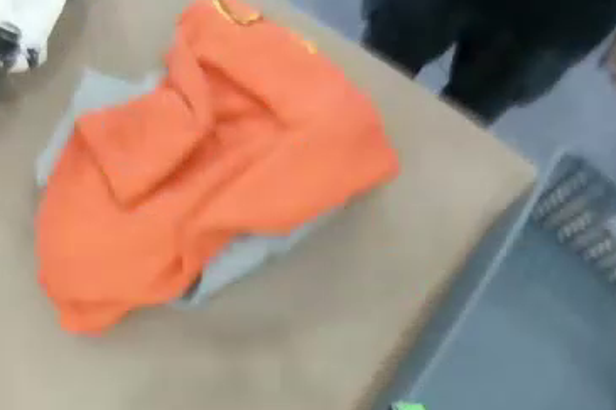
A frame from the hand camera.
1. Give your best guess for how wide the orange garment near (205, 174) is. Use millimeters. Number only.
165
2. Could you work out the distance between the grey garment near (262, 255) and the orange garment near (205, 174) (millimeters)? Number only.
79
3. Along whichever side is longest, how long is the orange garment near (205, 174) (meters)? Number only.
0.282
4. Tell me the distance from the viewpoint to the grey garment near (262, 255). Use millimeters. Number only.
484
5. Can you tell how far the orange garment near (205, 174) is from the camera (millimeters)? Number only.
459
